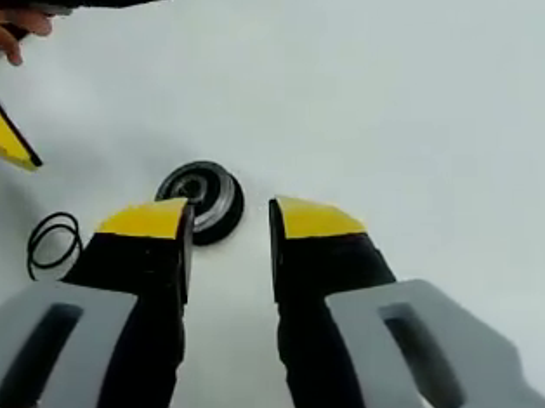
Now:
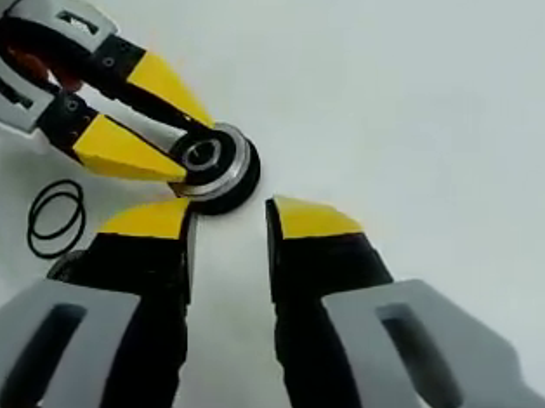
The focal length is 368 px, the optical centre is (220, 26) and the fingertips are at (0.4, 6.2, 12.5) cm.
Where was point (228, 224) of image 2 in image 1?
[214, 253]
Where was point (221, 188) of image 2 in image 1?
[207, 221]
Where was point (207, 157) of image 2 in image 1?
[194, 193]
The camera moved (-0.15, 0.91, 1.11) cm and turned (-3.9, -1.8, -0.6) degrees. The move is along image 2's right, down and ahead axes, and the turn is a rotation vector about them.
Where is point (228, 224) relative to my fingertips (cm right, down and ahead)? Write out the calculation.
Same point in image 1: (214, 253)
Lens distortion: too large to triangulate
Depth ≈ 14.3 cm
Right of the camera ≈ 0.3 cm
Down from the camera ≈ 8.6 cm
From the fingertips = (right, down, depth) - fingertips = (0.3, 8.6, 14.3) - (0.4, 6.2, 12.5) = (-0.1, 2.4, 1.8) cm
Between the fingers? no
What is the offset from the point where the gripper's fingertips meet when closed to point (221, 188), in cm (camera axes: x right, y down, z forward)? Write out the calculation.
Same point in image 1: (207, 221)
Lens distortion: too large to triangulate
Depth ≈ 14.4 cm
Right of the camera ≈ 0.0 cm
Down from the camera ≈ 6.8 cm
From the fingertips = (right, down, depth) - fingertips = (0.0, 6.8, 14.4) - (0.4, 6.2, 12.5) = (-0.4, 0.6, 1.9) cm
Between the fingers? no
